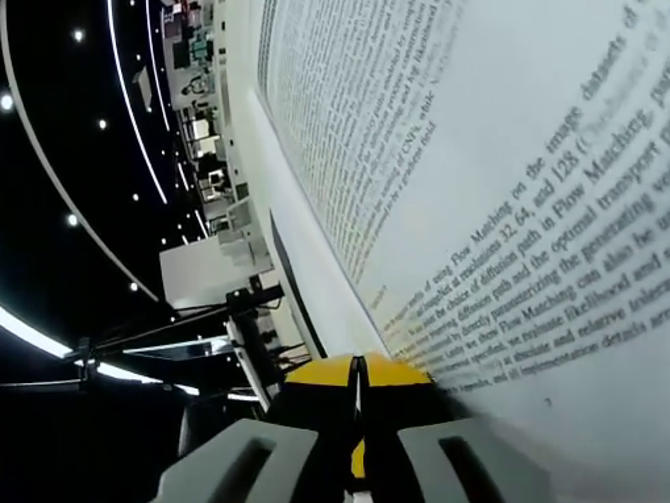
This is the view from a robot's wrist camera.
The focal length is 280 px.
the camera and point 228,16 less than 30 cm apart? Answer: no
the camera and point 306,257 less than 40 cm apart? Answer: yes
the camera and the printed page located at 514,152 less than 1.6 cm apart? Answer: no
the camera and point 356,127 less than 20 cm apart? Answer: yes
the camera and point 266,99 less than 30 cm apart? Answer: yes
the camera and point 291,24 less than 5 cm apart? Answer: no
